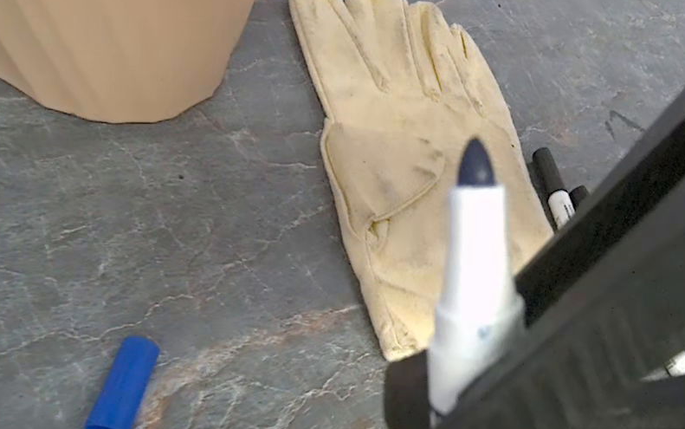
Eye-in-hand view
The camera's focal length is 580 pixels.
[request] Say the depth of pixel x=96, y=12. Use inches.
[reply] ~9.7 in
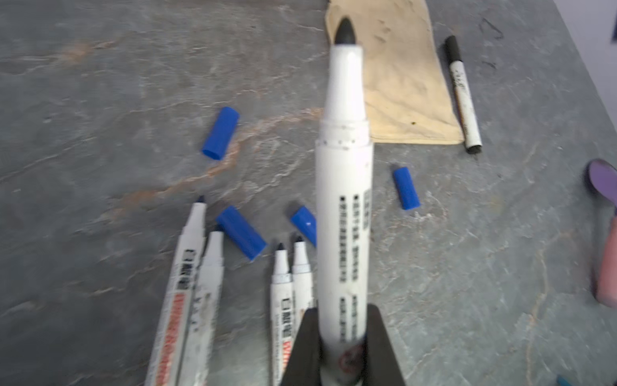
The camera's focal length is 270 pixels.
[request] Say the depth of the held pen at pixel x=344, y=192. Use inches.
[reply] ~2.4 in
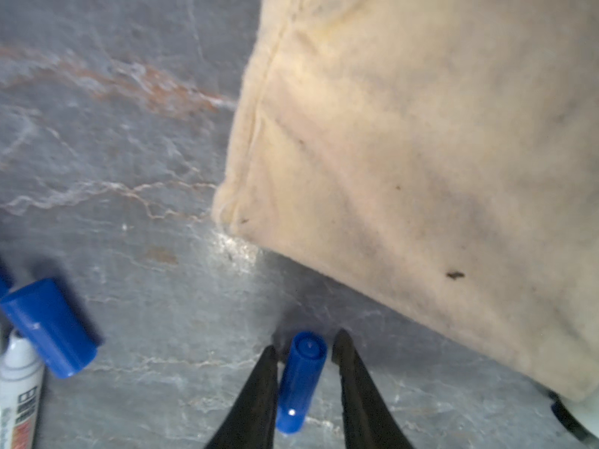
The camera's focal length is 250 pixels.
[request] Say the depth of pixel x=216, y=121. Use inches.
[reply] ~2.8 in
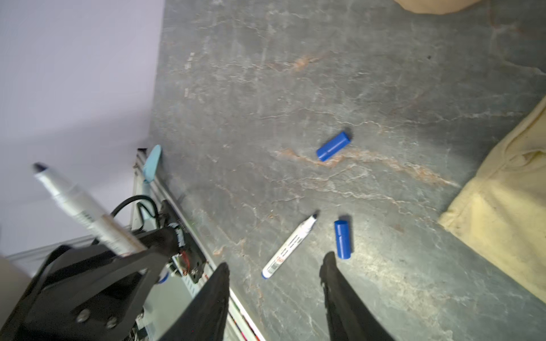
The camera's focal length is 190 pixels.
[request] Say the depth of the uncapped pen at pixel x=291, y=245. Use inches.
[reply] ~9.1 in
